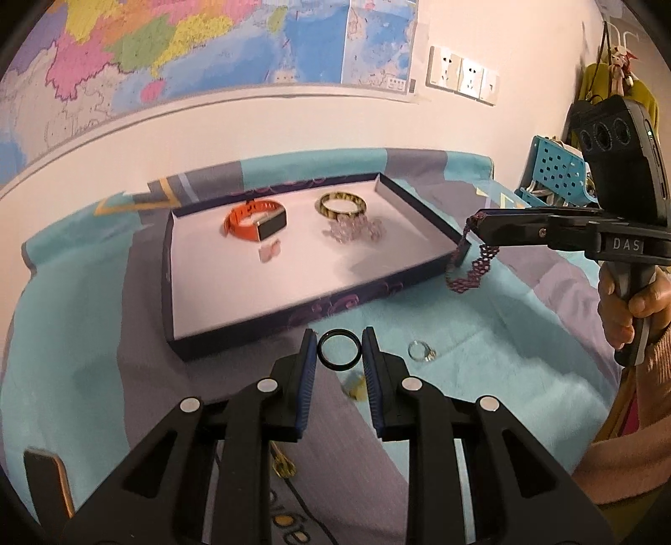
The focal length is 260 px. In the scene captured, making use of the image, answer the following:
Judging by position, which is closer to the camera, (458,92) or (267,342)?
(267,342)

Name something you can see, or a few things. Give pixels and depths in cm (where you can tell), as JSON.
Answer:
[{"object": "black ring", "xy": [339, 350]}, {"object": "gold bangle", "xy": [342, 206]}, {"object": "dark tray", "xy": [293, 315], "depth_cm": 18.3}, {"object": "clear bead bracelet", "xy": [355, 229]}, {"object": "orange watch", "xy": [256, 224], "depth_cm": 25.0}, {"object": "silver ring", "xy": [421, 351]}]

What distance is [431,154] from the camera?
0.473 metres

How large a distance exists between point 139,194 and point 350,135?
345 mm

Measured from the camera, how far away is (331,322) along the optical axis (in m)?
0.206

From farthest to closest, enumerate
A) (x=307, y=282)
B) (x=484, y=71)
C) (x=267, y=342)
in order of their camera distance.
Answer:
(x=484, y=71)
(x=307, y=282)
(x=267, y=342)

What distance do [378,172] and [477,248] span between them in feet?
0.590

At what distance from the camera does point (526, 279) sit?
0.267 metres

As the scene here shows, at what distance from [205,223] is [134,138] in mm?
175

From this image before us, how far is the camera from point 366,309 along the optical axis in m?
0.219

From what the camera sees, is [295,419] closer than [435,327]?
Yes

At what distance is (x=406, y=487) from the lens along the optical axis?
11.5cm

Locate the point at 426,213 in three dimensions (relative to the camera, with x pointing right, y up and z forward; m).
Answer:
(0.112, 0.072, 0.304)

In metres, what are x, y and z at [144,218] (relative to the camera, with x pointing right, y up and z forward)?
(-0.280, 0.077, 0.293)

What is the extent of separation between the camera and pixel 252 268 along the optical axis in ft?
0.778

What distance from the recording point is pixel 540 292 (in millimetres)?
251

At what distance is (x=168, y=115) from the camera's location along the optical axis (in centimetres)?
24.2

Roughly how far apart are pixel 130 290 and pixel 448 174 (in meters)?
0.609
